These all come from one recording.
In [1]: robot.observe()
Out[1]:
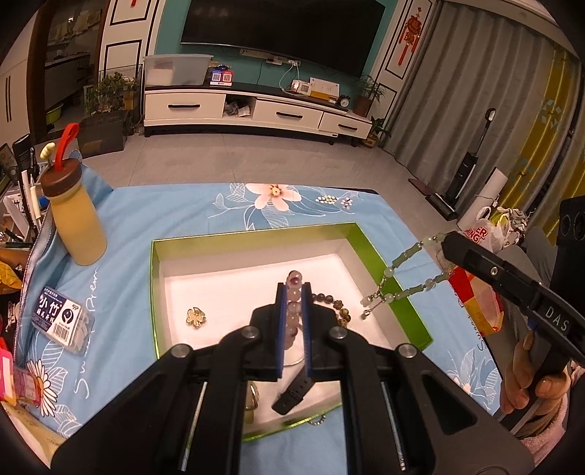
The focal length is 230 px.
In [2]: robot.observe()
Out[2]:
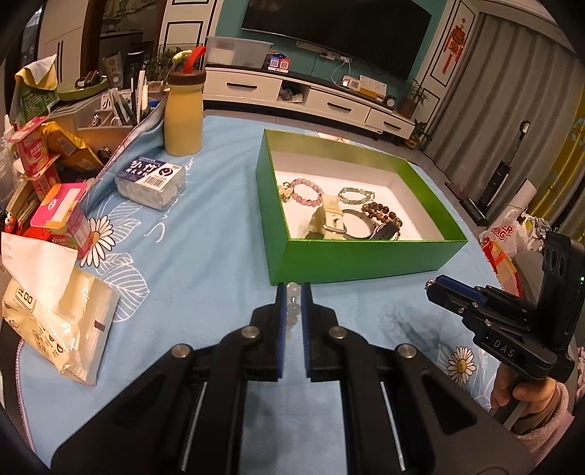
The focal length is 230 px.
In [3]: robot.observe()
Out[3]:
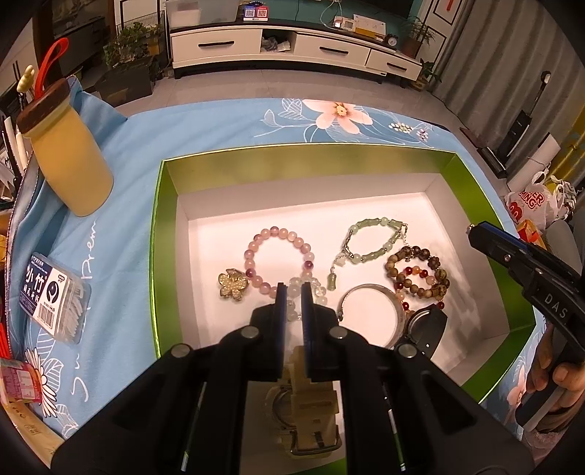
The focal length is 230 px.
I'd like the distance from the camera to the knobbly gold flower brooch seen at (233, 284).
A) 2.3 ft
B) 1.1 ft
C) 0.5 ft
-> C)
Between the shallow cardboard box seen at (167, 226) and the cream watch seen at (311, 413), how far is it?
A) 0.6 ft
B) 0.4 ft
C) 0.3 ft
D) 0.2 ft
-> B)
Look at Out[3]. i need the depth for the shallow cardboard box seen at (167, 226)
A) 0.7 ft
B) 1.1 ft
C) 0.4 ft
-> C)
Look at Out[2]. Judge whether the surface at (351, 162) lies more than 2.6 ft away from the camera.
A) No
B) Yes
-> A)
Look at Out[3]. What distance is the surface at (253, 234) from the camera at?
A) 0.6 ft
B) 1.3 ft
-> A)
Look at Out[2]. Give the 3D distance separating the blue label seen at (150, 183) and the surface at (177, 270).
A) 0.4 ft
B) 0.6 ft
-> A)
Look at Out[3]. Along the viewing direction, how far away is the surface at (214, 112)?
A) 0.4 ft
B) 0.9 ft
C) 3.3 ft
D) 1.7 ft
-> B)
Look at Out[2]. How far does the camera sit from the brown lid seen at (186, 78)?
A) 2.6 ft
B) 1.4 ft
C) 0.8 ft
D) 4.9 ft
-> C)
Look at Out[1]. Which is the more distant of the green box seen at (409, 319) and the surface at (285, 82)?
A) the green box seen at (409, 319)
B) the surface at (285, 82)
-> B)
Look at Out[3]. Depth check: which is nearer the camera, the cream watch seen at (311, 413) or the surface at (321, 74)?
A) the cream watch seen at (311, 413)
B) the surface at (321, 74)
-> A)
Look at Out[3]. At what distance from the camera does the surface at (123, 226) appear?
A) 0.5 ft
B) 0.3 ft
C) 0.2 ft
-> A)
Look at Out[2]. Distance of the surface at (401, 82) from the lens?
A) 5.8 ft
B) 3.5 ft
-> A)
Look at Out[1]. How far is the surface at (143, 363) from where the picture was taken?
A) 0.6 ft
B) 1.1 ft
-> A)
